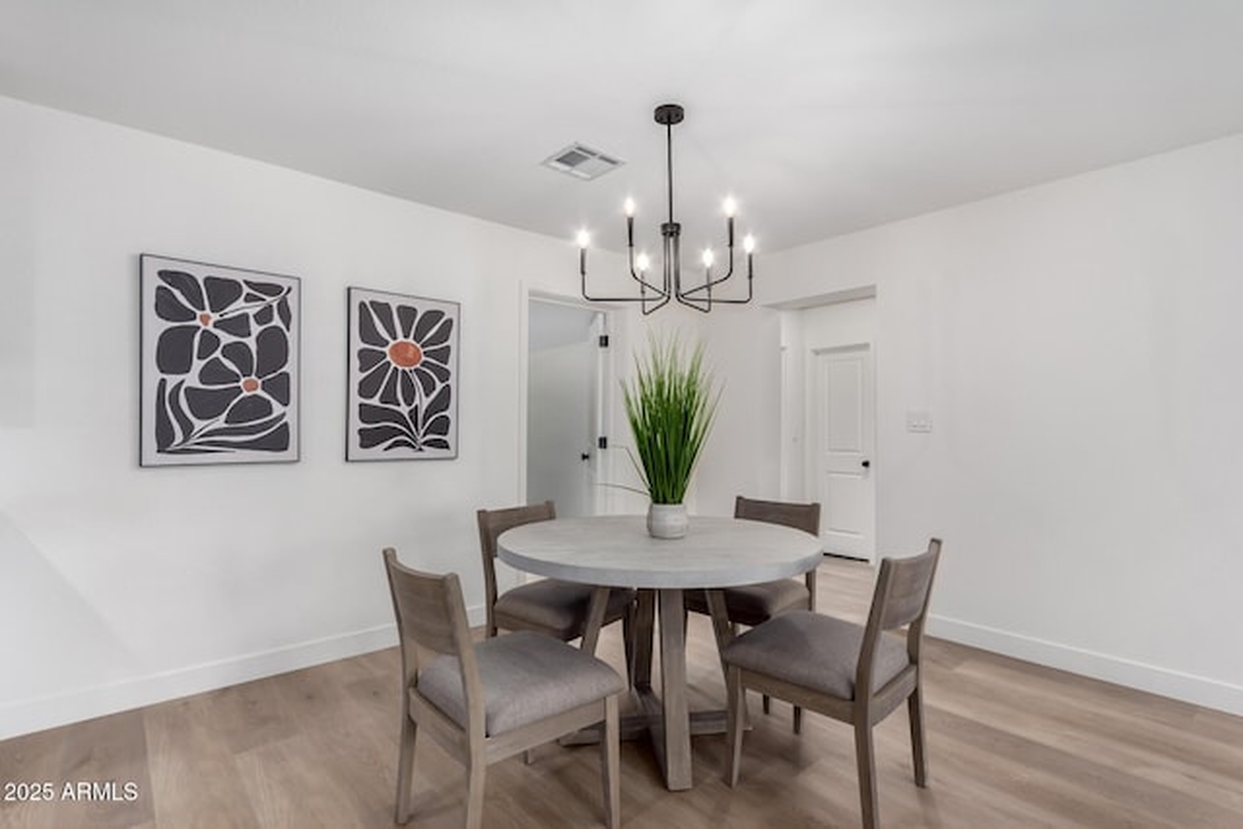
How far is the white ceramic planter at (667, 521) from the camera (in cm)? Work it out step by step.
Opposite edges: (646, 521), (688, 521)
Actual size: about 14.6 cm
Apparent size = 688 - 646 = 42 px
Focal length: about 620 px
Depth = focal length * actual size / apparent size = 620 * 14.6 / 42 = 215.5 cm
